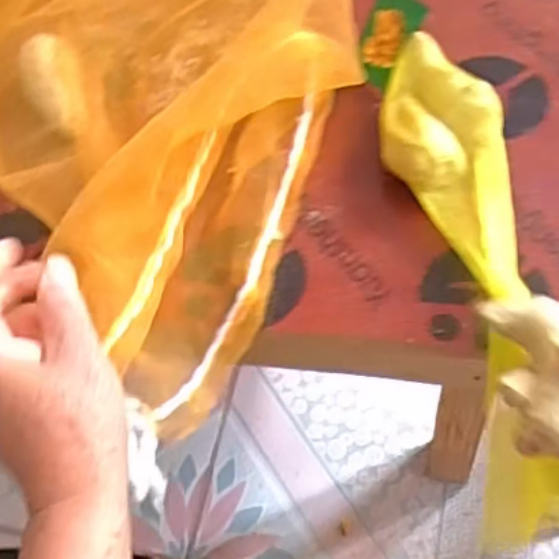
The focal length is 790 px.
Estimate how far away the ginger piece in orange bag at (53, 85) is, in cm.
49.7
